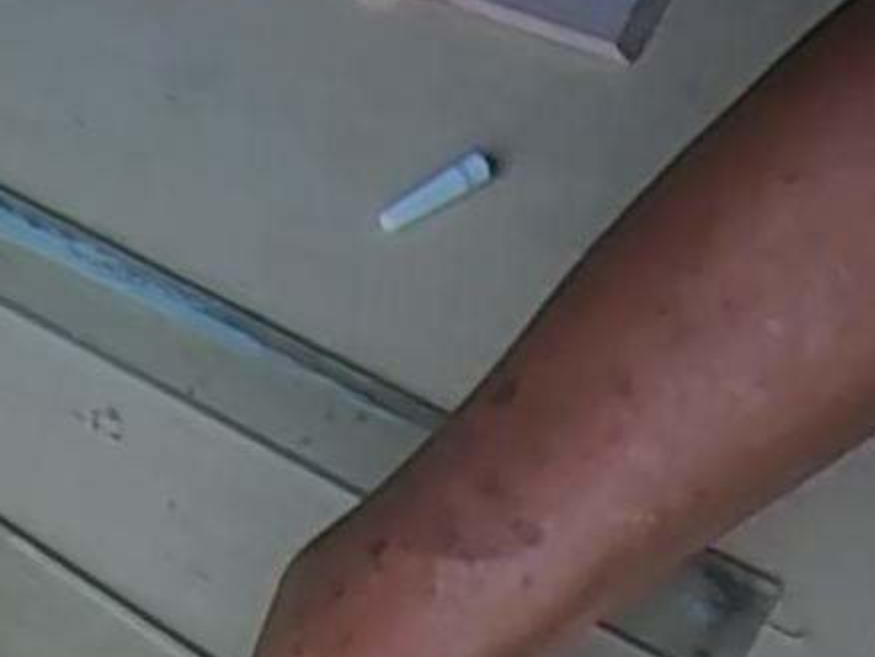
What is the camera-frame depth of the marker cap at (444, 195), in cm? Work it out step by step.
Edge pixels: (379, 228), (494, 159)
True span parallel to the image plane ≈ 4.4 cm
Span in the image = √((494 − 379)² + (228 − 159)²) = 134 px
Focal length ≈ 1600 px
Depth = focal length × true span / span in the image = 1600 × 4.4 / 134 = 52.5 cm
